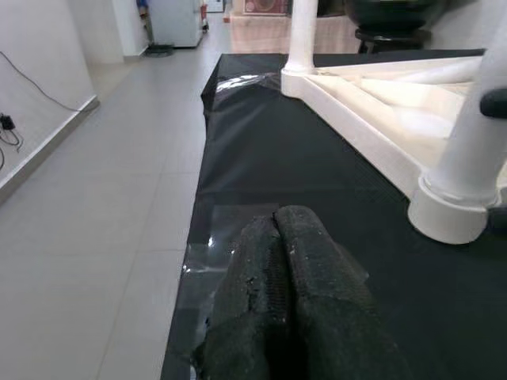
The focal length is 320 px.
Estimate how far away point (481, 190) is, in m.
0.223
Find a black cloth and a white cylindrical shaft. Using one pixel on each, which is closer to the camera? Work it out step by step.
Black cloth: at (272, 152), depth ~ 36.3 cm
White cylindrical shaft: at (299, 63), depth ~ 48.6 cm
Comparison: 36.3 < 48.6
Answer: black cloth
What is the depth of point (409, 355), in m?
0.178
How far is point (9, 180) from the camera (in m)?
1.430
